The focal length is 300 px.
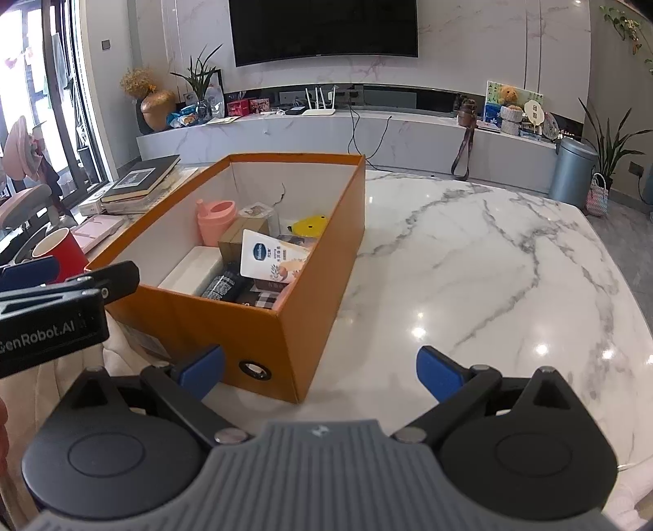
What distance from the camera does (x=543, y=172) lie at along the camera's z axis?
140.1 cm

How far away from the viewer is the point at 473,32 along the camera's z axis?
1209 mm

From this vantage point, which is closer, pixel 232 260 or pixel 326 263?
pixel 326 263

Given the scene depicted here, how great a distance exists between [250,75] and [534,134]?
1.921 meters

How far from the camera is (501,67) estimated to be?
1295 mm

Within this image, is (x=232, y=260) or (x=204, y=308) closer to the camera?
(x=204, y=308)

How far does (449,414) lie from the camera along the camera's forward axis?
64 millimetres

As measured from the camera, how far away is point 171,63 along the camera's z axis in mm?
1794

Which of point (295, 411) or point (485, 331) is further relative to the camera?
point (485, 331)

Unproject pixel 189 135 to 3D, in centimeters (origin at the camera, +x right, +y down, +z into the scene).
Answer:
(-99.2, -105.3, 198.7)

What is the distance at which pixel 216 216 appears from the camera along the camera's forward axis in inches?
14.54

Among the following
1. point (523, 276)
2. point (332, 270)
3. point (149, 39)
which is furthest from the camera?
point (149, 39)

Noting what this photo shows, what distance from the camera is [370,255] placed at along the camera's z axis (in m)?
0.407

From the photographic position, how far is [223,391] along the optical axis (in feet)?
0.854

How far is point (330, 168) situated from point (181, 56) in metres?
2.326

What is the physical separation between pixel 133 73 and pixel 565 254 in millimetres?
2898

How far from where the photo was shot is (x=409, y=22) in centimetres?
124.2

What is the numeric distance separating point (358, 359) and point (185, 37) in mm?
2559

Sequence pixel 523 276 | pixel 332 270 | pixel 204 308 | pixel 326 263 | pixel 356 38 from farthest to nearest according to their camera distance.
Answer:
pixel 356 38 → pixel 523 276 → pixel 332 270 → pixel 326 263 → pixel 204 308

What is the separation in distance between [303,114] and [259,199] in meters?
1.542

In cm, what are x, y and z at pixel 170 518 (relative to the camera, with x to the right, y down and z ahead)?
(-2.3, 3.7, 3.1)

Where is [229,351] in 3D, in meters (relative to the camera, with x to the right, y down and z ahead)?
(-0.069, 0.057, 0.219)

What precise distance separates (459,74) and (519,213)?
152.1 cm
